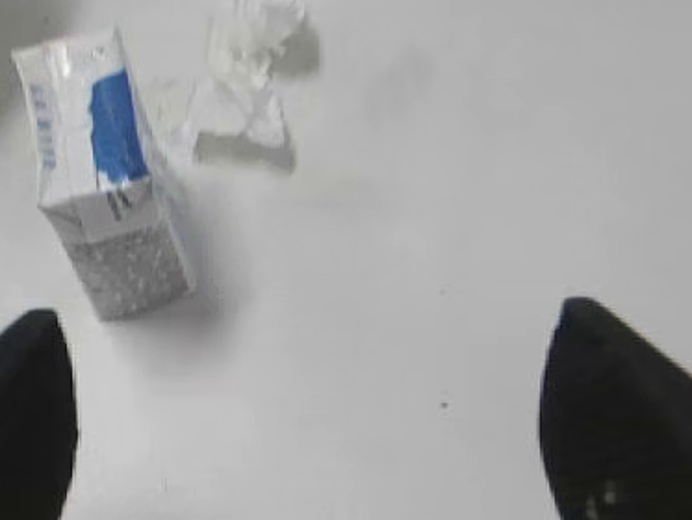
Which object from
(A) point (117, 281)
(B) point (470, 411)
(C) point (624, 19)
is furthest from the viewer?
(C) point (624, 19)

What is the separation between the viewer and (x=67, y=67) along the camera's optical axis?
11.49 inches

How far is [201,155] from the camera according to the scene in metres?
0.39

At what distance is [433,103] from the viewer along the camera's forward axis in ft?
1.34

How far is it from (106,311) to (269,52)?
0.14 meters

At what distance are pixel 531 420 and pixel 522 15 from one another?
0.19 metres

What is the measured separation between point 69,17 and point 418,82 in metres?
0.17

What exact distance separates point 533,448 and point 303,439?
0.282ft

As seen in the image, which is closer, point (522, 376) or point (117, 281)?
point (117, 281)

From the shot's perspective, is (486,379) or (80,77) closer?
(80,77)

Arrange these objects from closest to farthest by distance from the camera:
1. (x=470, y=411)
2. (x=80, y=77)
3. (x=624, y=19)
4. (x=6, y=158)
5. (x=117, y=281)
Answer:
1. (x=80, y=77)
2. (x=117, y=281)
3. (x=470, y=411)
4. (x=6, y=158)
5. (x=624, y=19)

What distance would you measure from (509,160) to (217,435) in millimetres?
170

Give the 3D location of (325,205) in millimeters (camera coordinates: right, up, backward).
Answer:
(-9, 23, -386)

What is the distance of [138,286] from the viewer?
13.16 inches

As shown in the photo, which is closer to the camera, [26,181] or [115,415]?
[115,415]

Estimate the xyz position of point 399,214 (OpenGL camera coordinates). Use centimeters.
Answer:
(2.3, 1.9, -38.5)

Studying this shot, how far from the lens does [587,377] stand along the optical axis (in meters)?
0.11

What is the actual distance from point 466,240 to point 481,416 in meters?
0.07

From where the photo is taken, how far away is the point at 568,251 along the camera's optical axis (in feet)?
1.25

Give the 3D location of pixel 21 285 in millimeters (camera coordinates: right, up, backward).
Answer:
(-131, -10, -367)

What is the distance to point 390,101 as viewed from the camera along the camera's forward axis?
40.9cm

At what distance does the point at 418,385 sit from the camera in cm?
35.6

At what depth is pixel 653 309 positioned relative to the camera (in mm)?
373
